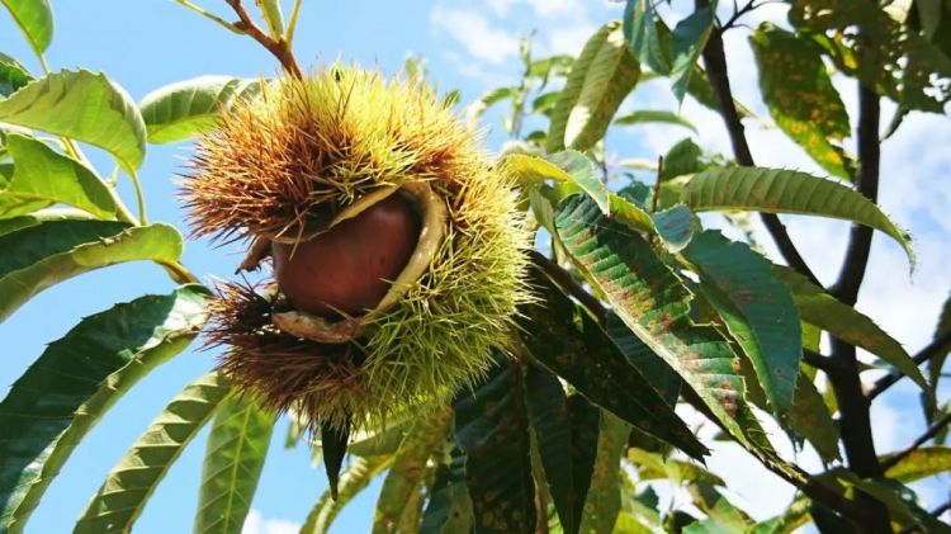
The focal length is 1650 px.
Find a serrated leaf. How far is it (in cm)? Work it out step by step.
Pixel: (662, 316)
Edges: (566, 202), (794, 476)
Span in pixels = √((794 - 566)² + (476 - 202)²) = 356 px
Physical span ≈ 8.0 cm
Distance = focal length × physical span / span in pixels = 1650 × 8.0 / 356 = 37.1 cm
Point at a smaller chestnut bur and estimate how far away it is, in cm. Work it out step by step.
Pixel: (359, 247)
Edges: (291, 78), (420, 407)
Span in pixels = √((420 - 291)² + (407 - 78)²) = 353 px
Physical span ≈ 8.2 cm
Distance = focal length × physical span / span in pixels = 1650 × 8.2 / 353 = 38.3 cm
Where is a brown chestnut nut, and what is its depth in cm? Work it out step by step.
Pixel: (349, 260)
Edges: (285, 296), (419, 221)
Span in pixels = √((419 - 285)² + (296 - 221)²) = 154 px
Physical span ≈ 3.5 cm
Distance = focal length × physical span / span in pixels = 1650 × 3.5 / 154 = 37.5 cm
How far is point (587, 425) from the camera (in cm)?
42.2
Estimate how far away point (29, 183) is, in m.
0.433
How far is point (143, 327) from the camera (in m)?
0.416
